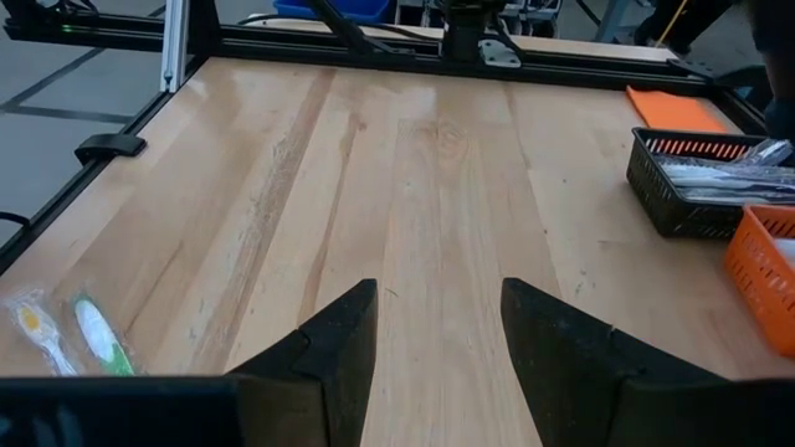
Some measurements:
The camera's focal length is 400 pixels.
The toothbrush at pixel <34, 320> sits 30.4 centimetres from the gripper's fingertips.
